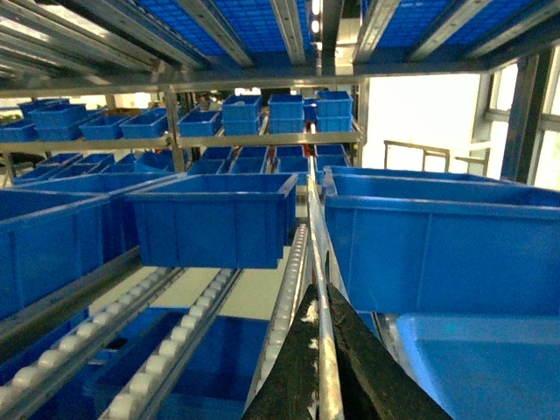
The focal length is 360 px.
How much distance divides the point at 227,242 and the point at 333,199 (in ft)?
1.179

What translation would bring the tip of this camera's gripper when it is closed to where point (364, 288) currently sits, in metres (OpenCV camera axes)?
(0.100, 0.081, 0.406)

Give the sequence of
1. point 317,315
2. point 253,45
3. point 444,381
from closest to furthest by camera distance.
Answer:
point 317,315, point 444,381, point 253,45

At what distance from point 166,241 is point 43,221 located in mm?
242

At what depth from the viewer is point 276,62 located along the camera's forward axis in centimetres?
96.2

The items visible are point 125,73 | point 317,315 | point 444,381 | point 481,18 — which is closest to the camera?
point 317,315

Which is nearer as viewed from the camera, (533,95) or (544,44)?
(544,44)

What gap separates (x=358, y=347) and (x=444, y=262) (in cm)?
46.2

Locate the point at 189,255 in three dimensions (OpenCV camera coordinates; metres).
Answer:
(-0.217, 0.085, 0.772)

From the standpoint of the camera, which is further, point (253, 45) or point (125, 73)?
point (125, 73)

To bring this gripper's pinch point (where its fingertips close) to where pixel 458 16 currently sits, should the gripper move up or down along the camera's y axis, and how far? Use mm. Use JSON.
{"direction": "up", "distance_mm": 396}

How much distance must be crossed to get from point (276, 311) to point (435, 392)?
0.819ft

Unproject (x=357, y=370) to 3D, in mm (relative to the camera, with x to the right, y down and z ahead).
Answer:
(13, 30, 68)

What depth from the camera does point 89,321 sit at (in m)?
0.555

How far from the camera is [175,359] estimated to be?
1.552ft

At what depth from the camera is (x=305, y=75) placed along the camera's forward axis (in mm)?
981

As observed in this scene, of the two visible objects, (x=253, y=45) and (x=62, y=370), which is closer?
(x=62, y=370)

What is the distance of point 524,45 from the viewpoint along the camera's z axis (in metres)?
0.793

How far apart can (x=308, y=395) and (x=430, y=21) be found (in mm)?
857

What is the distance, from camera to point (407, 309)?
0.507 m

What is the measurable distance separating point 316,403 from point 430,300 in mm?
488

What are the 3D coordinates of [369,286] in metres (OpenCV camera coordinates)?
(0.116, 0.101, 0.504)

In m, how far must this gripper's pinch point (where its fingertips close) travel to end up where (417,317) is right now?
0.435

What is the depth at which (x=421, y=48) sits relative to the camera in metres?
0.843

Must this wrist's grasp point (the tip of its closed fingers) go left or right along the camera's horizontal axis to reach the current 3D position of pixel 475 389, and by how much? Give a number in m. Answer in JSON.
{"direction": "right", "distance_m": 0.192}

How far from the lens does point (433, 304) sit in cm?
50.1

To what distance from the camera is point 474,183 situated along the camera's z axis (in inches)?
31.67
